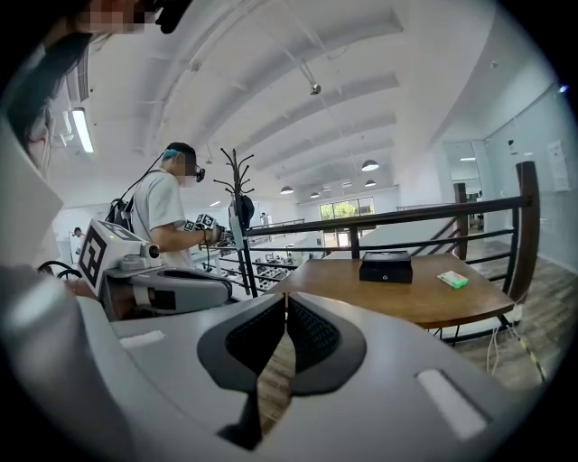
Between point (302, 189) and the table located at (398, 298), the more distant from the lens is point (302, 189).
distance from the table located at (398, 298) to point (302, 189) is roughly 6.40 meters
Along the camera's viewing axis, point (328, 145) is 4.09 meters out.
